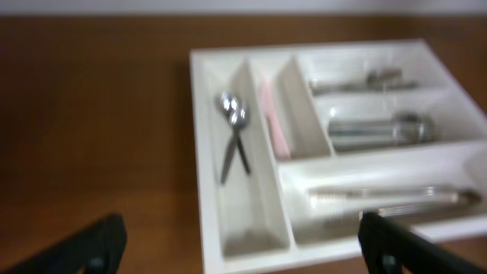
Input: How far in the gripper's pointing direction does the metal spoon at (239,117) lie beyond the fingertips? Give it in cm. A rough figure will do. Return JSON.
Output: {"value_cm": 28}
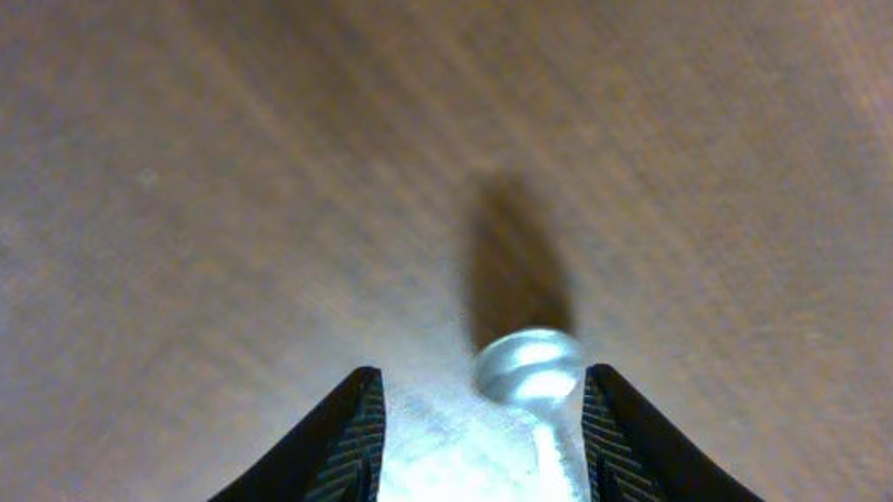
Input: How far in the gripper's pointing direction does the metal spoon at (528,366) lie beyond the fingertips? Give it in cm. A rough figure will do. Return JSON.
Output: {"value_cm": 4}
